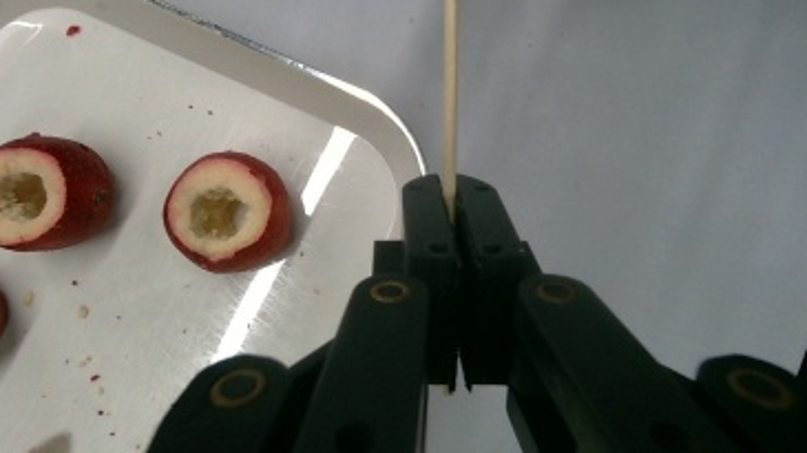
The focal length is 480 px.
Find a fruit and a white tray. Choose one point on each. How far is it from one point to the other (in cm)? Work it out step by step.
Fruit: pixel (38, 188), depth ≈ 12.3 cm
White tray: pixel (153, 87), depth ≈ 14.1 cm
Difference across the image ≈ 3.7 cm
Depth difference = 14.1 - 12.3 = 1.8 cm
Distance = sqrt(difference across the image^2 + depth difference^2) = sqrt(3.7^2 + 1.8^2) = 4.1 cm
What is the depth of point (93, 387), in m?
0.130
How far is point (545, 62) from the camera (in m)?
0.145
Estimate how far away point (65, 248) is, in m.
0.135
